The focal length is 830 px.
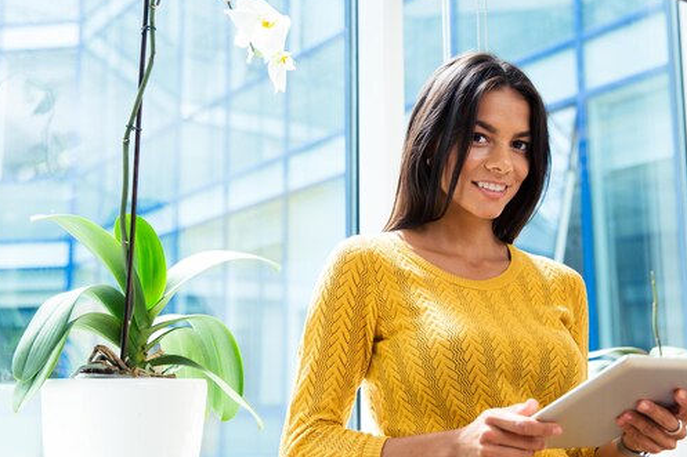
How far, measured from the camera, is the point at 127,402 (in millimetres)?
1138

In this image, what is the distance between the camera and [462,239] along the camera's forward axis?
144 cm

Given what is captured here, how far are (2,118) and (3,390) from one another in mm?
502

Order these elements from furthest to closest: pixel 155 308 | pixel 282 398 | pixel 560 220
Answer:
pixel 560 220 > pixel 282 398 > pixel 155 308

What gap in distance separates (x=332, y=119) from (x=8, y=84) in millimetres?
745

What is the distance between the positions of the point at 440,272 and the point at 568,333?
0.25 m

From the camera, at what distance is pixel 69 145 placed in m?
1.64

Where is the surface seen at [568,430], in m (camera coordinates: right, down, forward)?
(0.30, 0.27, 1.09)

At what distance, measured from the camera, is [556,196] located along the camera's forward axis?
2.46 meters

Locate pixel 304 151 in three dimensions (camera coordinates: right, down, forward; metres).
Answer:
(-0.09, -0.18, 1.96)

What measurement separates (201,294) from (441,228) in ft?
1.97

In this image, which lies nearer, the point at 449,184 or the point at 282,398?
the point at 449,184

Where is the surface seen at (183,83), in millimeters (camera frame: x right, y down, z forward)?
(-348, -315, 1818)

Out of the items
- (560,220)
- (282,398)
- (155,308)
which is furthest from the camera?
(560,220)

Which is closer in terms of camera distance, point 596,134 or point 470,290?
point 470,290

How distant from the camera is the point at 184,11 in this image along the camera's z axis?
6.02 feet

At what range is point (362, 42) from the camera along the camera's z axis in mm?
2059

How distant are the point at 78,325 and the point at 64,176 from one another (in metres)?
0.49

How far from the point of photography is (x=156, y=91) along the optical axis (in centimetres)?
178

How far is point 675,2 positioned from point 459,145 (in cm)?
190

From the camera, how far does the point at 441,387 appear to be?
4.06 feet

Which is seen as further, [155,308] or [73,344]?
[73,344]

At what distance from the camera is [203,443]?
175 cm
